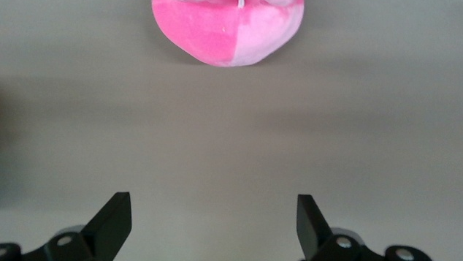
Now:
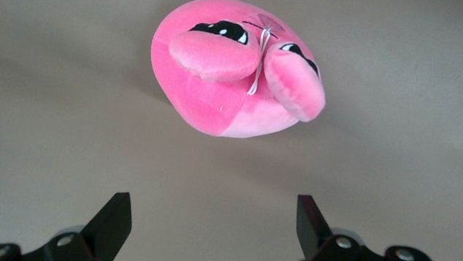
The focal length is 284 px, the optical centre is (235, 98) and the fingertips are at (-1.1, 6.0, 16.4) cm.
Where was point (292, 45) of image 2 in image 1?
out of view
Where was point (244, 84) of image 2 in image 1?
[233, 0]
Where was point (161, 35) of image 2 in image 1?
out of view
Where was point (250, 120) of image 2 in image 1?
[250, 30]
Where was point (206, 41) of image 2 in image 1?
out of view
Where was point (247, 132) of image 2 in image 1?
[255, 46]
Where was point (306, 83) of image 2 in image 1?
out of view
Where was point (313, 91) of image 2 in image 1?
out of view
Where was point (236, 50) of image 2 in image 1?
out of view
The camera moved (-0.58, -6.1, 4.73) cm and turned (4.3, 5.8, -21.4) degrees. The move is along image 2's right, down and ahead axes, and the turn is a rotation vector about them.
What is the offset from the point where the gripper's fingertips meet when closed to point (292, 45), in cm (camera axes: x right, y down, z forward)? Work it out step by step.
In image 1: out of view, so can't triangulate
Estimated depth ≈ 20.5 cm
Right of the camera = (x - centre x) * depth / focal length = (292 - 235) * 20.5 / 284 = 4.1 cm
Down from the camera = (y - centre y) * depth / focal length = (45 - 98) * 20.5 / 284 = -3.8 cm
Offset = (right, down, depth) - fingertips = (4.1, -3.8, 20.5) - (-1.1, 6.0, 16.4) = (5.2, -9.8, 4.1) cm
Is that point where the fingertips would close? no
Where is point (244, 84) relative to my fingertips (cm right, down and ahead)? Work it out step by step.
In image 1: (233, 0)
Lens distortion: small
With the camera's turn undone = (233, 0) rotated by (-4.3, -5.8, 21.4) degrees = (236, 23)
Parallax in y = 23 - 84 = -61 px
Pixels from centre = 23 - 98 = -75 px
Depth = (focal length * move down - pixels from centre * move ahead) / parallax = (284 * (-6.1) - (-75) * 4.73) / (-61) = (-1732.4 - (-354.75)) / (-61) = -1377.65 / (-61) = 22.6 cm
Right of the camera = (x - centre x) * depth / focal length = (244 - 235) * 22.6 / 284 = 0.7 cm
Down from the camera = (y - centre y) * depth / focal length = (84 - 98) * 22.6 / 284 = -1.1 cm
Offset = (right, down, depth) - fingertips = (0.7, -1.1, 22.6) - (-1.1, 6.0, 16.4) = (1.8, -7.1, 6.2) cm
Is that point where the fingertips would close? no
